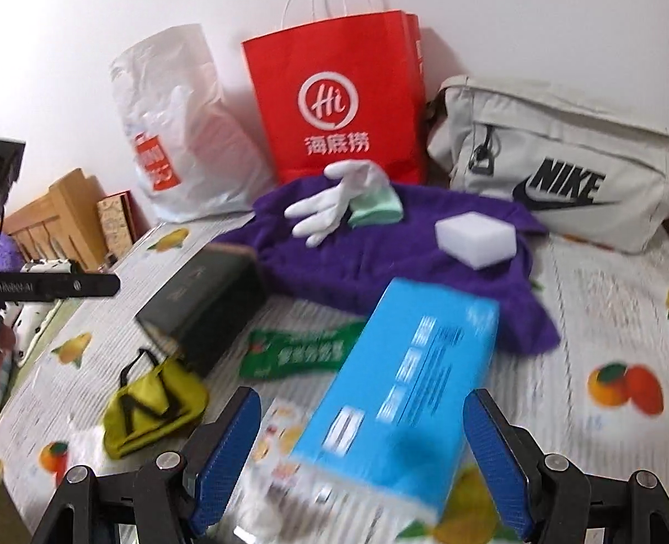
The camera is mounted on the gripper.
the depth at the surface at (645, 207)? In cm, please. Close to 27.6 centimetres.
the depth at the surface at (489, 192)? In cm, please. Close to 38.9 centimetres.
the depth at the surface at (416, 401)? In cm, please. Close to 17.5 centimetres.
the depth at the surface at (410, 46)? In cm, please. Close to 36.8 centimetres.
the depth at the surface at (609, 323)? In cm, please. Close to 24.5 centimetres.
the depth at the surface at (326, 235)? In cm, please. Close to 41.1 centimetres.
